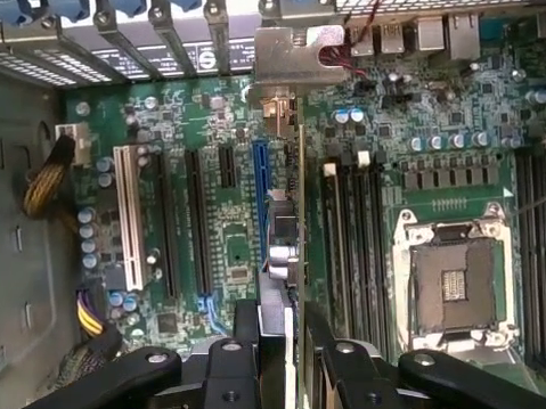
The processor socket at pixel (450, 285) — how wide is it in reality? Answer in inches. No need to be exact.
For the processor socket at pixel (450, 285), the width is 3 inches.
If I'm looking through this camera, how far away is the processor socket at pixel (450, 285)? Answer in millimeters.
From where the picture was taken, the processor socket at pixel (450, 285) is about 281 millimeters away.
